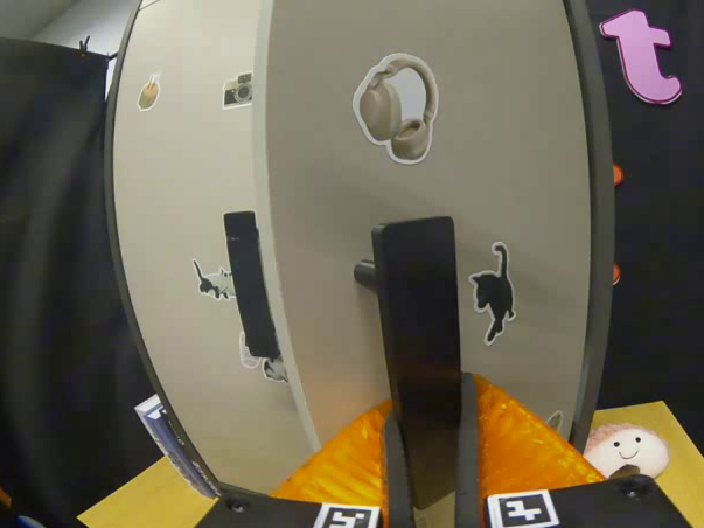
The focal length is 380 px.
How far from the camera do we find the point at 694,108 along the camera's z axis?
0.633 ft

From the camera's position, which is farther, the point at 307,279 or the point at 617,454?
the point at 617,454

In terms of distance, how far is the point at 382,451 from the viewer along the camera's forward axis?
94 millimetres

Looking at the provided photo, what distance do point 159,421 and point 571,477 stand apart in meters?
0.253

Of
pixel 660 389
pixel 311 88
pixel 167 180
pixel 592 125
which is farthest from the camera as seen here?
pixel 660 389

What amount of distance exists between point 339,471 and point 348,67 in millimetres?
126

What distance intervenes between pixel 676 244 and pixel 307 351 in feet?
1.034

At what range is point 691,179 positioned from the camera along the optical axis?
0.211m

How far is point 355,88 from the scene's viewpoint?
96mm

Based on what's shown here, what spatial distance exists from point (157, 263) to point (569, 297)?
21.5 cm

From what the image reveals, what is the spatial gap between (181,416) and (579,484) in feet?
0.783

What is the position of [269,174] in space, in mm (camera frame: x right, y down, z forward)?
(-22, -25, 91)

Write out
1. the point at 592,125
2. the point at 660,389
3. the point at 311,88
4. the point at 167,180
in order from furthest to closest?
the point at 660,389 → the point at 167,180 → the point at 592,125 → the point at 311,88

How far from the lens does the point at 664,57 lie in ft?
0.624

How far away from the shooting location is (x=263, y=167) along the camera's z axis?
0.091m

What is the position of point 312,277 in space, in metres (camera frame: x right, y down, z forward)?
(-0.011, 0.004, 0.102)

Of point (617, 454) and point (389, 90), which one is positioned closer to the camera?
point (389, 90)

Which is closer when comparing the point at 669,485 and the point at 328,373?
the point at 328,373

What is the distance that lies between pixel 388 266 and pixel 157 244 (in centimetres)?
15.4

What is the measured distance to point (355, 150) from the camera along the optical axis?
0.329 feet

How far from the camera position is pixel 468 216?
12.0cm

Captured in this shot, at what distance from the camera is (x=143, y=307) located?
0.676 feet

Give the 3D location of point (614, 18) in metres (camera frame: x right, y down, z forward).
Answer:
(0.217, -0.248, 0.197)
